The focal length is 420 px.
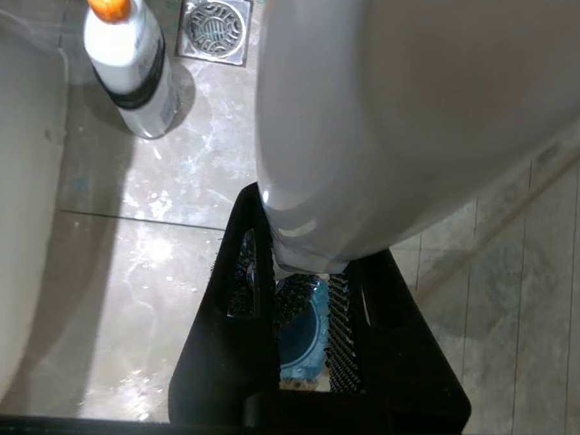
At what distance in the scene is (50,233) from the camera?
1.770ft

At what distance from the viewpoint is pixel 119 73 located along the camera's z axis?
1.192 ft

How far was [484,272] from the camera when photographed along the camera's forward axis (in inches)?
24.98

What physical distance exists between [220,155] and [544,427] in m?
0.616

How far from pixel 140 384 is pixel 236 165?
327 mm

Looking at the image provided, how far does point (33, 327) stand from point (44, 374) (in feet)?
0.205

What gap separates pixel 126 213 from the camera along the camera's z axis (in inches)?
22.07

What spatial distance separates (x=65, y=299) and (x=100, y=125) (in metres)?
0.241

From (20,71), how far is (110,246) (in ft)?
0.780

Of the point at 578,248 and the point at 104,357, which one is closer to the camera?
the point at 104,357

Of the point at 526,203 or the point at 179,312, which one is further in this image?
the point at 526,203

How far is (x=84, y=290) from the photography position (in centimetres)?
54.2

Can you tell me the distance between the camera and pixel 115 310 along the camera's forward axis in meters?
0.548

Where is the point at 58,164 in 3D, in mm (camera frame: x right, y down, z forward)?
(-315, -73, 544)

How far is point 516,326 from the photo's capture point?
64.1 centimetres

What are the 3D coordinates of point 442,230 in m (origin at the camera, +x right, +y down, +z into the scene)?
(0.219, 0.017, 0.621)

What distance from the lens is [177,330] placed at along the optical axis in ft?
1.842

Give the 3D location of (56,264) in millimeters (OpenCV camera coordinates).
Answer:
(-313, 63, 537)

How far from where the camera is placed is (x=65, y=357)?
0.531 m

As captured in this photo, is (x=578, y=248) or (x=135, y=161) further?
(x=578, y=248)

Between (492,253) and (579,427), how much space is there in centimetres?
29.2
